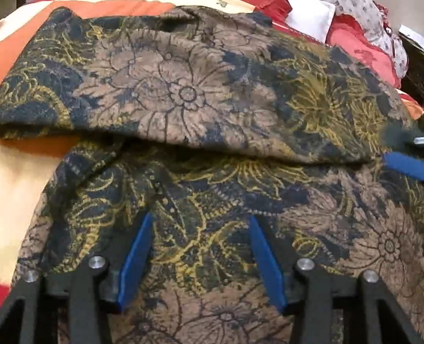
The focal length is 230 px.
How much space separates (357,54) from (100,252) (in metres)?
0.986

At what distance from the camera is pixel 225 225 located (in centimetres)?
12.4

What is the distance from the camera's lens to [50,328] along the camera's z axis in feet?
0.170

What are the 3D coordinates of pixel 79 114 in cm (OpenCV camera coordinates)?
(-7.1, -3.0, 10.7)

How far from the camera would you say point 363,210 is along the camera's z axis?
160mm

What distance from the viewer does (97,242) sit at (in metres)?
0.093

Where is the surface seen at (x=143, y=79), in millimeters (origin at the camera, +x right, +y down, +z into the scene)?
(-47, -63, 145)

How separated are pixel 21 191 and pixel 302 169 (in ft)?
0.633

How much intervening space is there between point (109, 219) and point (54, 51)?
13.0 centimetres

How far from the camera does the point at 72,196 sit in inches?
3.91

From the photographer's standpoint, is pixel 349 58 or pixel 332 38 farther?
pixel 332 38

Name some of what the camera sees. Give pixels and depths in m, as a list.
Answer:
- dark floral garment (186,90): 0.156 m

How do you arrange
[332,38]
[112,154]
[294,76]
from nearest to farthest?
[112,154] → [294,76] → [332,38]

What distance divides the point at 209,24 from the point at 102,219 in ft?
0.729

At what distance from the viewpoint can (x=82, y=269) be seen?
6.7 centimetres

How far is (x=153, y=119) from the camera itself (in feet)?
0.414

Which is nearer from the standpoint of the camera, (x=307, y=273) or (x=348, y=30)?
(x=307, y=273)

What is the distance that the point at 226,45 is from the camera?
21.4 cm
